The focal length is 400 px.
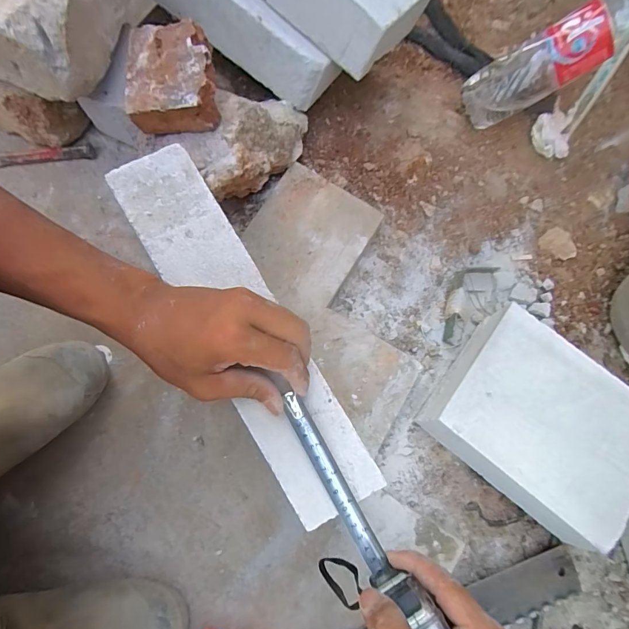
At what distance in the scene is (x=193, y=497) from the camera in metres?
0.48

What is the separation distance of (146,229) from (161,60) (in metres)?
0.24

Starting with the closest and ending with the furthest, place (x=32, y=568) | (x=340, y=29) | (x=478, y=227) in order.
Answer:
(x=32, y=568) < (x=340, y=29) < (x=478, y=227)

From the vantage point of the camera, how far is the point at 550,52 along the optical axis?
60.4 cm

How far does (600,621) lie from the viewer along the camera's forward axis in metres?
0.51

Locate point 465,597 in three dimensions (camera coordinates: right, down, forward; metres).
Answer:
(0.103, 0.194, 0.260)

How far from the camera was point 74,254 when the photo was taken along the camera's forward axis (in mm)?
281

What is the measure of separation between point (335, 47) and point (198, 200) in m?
0.33

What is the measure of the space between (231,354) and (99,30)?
43.0cm

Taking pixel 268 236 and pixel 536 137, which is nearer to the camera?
pixel 268 236

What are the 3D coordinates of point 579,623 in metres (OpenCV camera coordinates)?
(0.351, 0.411, 0.503)

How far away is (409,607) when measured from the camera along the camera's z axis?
25.3 centimetres

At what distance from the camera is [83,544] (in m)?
0.46

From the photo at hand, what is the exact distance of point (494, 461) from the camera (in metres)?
0.47

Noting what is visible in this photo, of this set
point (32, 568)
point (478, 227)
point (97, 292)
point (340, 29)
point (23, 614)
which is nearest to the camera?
point (97, 292)

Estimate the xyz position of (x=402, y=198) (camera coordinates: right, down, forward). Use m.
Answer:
(0.137, -0.178, 0.644)

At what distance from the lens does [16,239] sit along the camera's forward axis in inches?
10.43

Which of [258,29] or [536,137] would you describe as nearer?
[258,29]

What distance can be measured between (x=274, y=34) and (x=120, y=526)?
0.64 m

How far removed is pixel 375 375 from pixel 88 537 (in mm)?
401

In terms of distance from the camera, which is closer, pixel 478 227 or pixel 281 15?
pixel 281 15

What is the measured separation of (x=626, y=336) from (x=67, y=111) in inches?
33.15

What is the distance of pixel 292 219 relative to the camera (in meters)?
0.58
